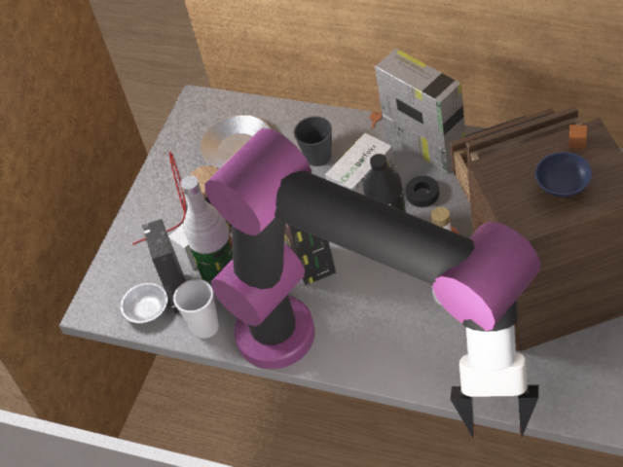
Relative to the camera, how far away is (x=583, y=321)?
2.192 m

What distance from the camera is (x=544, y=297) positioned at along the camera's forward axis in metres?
2.098

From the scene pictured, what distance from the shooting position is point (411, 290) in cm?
231.6

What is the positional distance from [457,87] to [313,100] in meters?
0.545

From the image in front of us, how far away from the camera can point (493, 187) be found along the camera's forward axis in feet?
6.694

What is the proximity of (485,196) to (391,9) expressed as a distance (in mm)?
620

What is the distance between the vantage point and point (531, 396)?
190.5cm

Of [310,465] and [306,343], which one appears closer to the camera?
[306,343]

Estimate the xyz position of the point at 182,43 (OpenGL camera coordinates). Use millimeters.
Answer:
(-401, 591, -3958)

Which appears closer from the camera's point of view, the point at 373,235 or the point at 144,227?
the point at 373,235

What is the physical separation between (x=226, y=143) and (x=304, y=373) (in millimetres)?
583

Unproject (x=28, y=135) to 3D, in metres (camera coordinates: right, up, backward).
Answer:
(-0.556, 0.192, -2.502)

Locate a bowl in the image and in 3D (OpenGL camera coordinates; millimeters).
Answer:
(144,303), at (-313, -130, -2385)

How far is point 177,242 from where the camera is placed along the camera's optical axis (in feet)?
7.793

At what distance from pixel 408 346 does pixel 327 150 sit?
46.6cm

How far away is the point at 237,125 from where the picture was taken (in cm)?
261.7

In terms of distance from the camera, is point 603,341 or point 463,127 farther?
point 463,127

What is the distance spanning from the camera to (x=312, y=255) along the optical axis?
2301 mm
